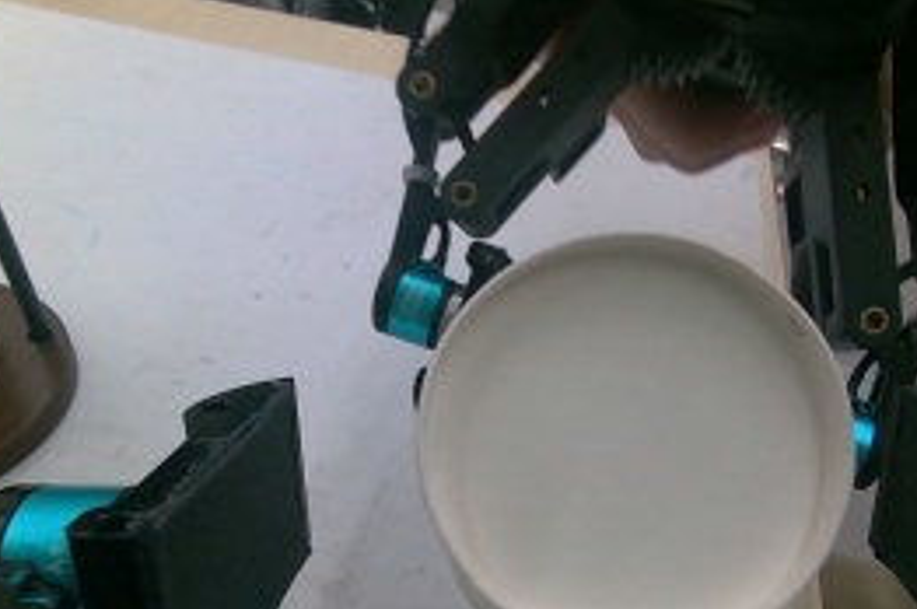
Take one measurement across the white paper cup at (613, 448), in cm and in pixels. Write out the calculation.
Actual size ≈ 5.2 cm
Edge pixels: (418, 448), (852, 448)
Apparent size = 852 - 418 = 434 px
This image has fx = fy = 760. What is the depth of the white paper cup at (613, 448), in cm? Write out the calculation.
Depth = focal length * actual size / apparent size = 760 * 5.2 / 434 = 9.1 cm
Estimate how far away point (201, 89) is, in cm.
43.7
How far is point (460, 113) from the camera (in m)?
0.146
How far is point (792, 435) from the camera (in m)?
0.091
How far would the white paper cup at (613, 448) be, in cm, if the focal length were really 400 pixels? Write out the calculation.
Depth = focal length * actual size / apparent size = 400 * 5.2 / 434 = 4.8 cm
